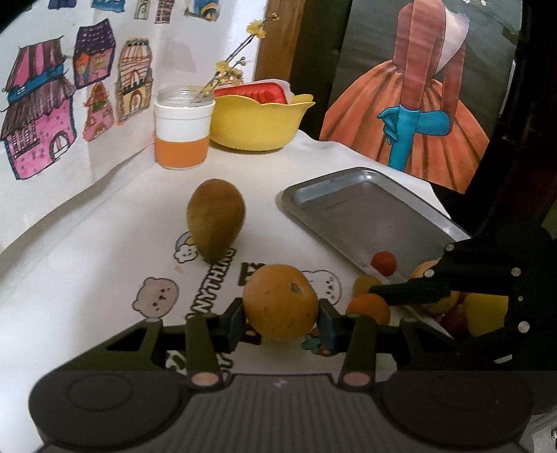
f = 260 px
Need depth of the small red fruit at (x=384, y=262) from the camera. -> 9.0 inches
Estimate depth: the orange-and-white jar at (x=183, y=134). -> 11.7 inches
Depth of the point at (x=299, y=330) from the viewer? -> 5.4 inches
Which sits further from the lens, the yellow bowl at (x=259, y=123) or the brown-green mango at (x=215, y=219)? -> The yellow bowl
How far into the scene is the point at (x=145, y=384), counting from the camera? -> 2.0 inches
Depth reading at the point at (x=321, y=288)? -> 8.4 inches
Give me the depth of the point at (x=360, y=265). -> 9.0 inches
